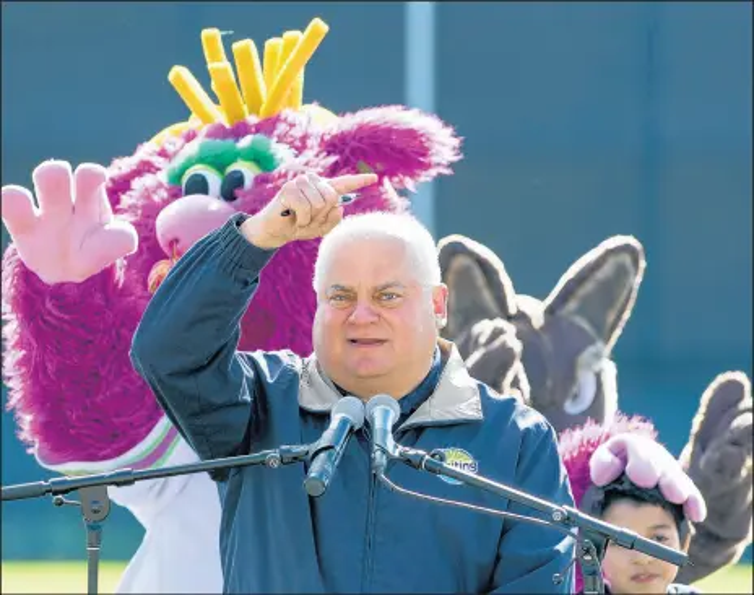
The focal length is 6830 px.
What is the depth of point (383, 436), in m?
7.99
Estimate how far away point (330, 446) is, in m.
7.91
